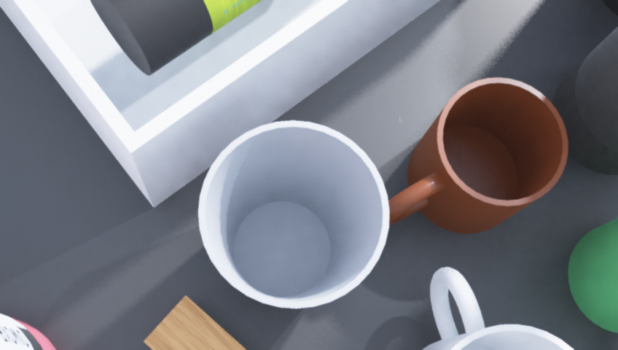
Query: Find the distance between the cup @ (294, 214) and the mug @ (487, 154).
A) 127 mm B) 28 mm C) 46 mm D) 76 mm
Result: A) 127 mm
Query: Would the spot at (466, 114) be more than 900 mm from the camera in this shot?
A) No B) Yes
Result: A) No
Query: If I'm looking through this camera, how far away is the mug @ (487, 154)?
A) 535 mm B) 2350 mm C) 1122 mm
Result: A) 535 mm
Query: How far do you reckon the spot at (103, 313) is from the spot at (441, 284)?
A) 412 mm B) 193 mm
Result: B) 193 mm
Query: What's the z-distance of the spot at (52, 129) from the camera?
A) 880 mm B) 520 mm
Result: B) 520 mm
